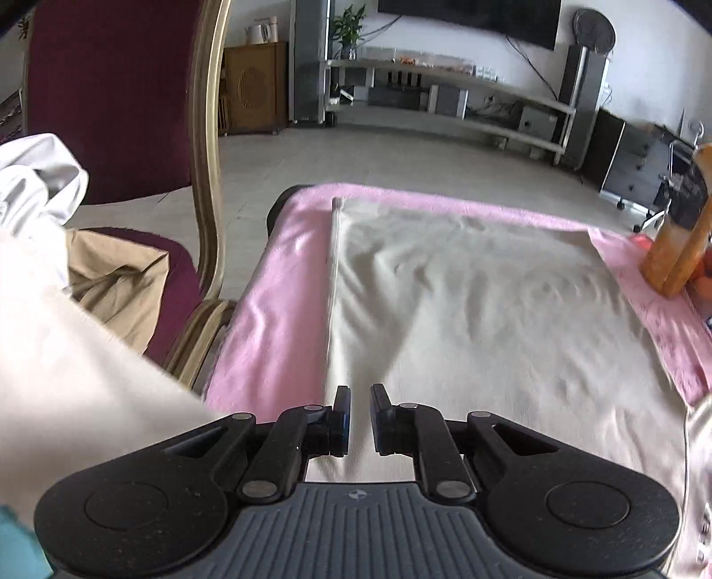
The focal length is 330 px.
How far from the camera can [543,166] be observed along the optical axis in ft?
6.079

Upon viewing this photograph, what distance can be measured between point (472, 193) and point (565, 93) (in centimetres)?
127.4

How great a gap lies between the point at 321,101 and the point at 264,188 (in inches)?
36.73

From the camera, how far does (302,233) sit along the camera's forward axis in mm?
404

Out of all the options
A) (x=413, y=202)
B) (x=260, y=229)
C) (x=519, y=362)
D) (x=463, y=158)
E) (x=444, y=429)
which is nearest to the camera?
(x=444, y=429)

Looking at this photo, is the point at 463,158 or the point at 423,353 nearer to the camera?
the point at 423,353

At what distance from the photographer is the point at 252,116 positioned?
1731 mm

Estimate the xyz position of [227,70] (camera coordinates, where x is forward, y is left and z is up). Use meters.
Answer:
(1.493, 0.809, 1.478)

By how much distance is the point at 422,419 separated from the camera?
0.309 ft

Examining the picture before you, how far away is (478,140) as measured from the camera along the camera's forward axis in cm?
196.9

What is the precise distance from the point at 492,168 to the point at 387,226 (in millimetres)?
1618

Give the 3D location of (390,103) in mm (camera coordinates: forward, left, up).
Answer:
(1815, -195, 1347)

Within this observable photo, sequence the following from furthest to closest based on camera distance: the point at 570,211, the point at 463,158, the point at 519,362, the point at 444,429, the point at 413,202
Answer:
the point at 463,158
the point at 570,211
the point at 413,202
the point at 519,362
the point at 444,429

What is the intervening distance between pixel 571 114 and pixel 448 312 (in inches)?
85.40

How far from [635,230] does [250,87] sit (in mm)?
2466

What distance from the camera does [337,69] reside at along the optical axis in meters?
1.671

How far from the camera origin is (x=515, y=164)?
178.1 cm

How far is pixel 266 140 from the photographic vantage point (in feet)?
5.804

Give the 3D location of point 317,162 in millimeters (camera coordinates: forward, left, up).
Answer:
(1527, 213, 755)

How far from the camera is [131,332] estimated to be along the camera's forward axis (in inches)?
7.92

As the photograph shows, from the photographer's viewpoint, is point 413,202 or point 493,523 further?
point 413,202

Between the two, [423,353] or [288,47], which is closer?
[423,353]

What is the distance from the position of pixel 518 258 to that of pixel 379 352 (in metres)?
0.245
